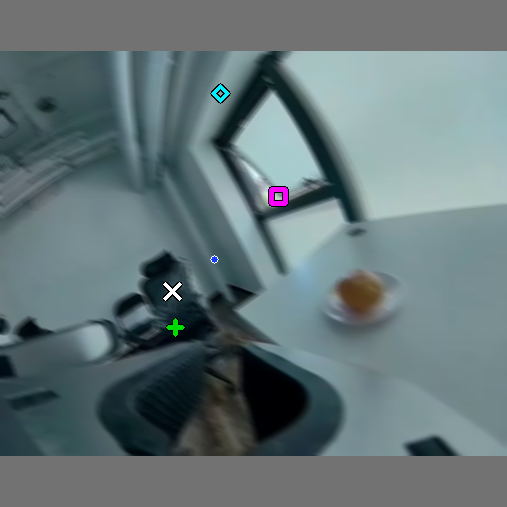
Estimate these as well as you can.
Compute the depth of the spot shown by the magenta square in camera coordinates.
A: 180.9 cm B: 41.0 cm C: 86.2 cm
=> A
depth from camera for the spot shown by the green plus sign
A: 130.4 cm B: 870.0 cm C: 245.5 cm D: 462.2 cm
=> A
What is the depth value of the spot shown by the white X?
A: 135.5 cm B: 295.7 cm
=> A
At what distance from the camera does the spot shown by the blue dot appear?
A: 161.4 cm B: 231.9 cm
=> B
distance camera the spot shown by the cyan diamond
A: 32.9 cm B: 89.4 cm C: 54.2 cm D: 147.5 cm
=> B
